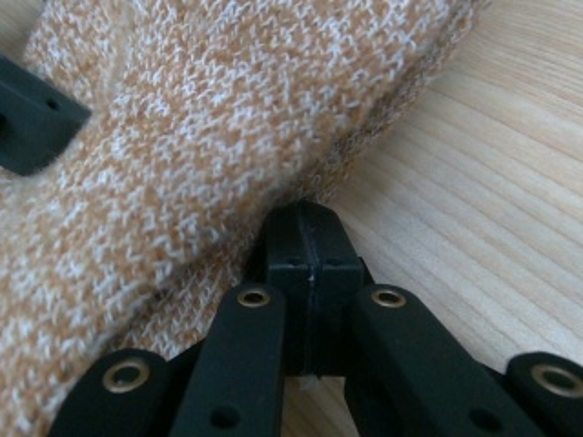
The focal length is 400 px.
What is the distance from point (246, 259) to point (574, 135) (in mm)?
105

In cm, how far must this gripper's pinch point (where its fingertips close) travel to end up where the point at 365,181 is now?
3.0

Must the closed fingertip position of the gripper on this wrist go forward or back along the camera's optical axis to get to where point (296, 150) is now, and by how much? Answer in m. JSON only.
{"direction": "back", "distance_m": 0.026}

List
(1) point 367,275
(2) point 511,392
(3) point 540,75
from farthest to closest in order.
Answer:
1. (3) point 540,75
2. (1) point 367,275
3. (2) point 511,392

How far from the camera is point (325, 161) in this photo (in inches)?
3.77

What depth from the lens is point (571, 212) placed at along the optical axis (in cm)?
11.4

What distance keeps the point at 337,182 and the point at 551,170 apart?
0.06 meters

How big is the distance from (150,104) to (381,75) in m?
0.05

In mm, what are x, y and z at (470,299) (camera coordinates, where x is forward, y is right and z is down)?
(106, 46, 21)

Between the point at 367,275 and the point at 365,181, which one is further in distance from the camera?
the point at 365,181

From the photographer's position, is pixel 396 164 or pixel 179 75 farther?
pixel 396 164

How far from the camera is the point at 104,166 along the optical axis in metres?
0.10

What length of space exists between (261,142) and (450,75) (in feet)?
0.28

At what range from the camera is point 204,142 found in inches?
3.36

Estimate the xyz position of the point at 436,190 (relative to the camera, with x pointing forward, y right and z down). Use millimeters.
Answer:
(120, 42, -8)

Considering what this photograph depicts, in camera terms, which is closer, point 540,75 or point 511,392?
point 511,392

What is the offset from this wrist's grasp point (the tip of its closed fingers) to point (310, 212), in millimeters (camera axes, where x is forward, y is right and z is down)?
(-18, 5, -8)

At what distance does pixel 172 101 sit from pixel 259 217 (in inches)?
1.34

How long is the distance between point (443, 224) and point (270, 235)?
0.06 metres

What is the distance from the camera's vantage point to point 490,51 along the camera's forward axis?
140mm

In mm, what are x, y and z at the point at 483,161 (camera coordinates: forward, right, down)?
(123, 57, -17)

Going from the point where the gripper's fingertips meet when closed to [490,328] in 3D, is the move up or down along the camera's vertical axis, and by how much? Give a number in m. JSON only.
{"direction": "down", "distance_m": 0.021}

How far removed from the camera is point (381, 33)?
0.290 feet

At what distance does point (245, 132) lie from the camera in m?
0.09

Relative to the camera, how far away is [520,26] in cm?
14.4

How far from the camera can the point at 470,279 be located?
0.11 m

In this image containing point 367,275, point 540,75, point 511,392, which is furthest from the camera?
point 540,75
